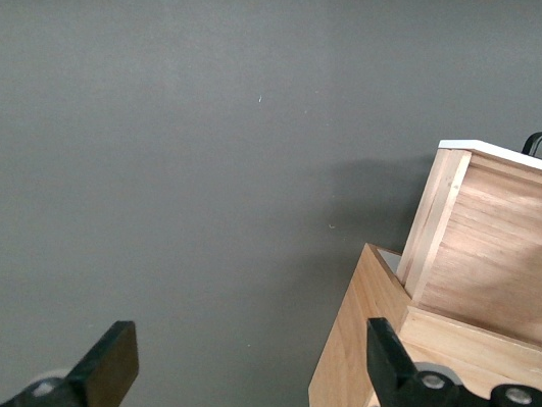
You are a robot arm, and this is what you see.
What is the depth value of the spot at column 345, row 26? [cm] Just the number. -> 51.0
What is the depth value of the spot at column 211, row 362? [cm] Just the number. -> 63.0
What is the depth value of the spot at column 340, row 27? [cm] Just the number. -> 51.0
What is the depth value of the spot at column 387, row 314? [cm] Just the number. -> 41.9
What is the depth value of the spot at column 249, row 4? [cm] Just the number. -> 50.8
